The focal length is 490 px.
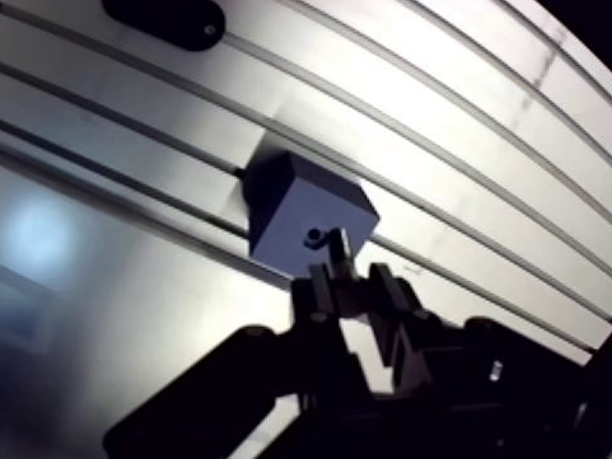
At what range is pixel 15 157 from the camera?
37.8 centimetres

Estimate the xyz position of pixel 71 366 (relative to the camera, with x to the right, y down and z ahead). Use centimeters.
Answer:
(-24.9, 14.8, 46.6)

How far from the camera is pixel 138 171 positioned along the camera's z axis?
0.40 m

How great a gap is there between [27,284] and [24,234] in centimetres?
5.5

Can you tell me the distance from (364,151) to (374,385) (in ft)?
0.86

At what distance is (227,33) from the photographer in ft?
1.20

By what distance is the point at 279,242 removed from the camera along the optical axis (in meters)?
0.36

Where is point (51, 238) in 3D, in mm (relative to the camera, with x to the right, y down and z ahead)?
(-231, 8, 402)

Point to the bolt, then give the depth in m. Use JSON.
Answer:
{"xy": [339, 249], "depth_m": 0.199}

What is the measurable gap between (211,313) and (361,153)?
20.4cm

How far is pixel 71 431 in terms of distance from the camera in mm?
509

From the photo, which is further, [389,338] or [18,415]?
[18,415]

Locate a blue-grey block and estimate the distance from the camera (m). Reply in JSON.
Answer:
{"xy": [292, 195], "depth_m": 0.349}

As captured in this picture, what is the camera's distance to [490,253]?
476mm

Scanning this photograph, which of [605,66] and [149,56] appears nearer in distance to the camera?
[149,56]

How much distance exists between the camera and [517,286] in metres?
0.50

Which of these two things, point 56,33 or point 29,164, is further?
point 29,164

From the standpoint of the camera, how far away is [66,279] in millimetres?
421

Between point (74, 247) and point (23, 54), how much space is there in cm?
18.1
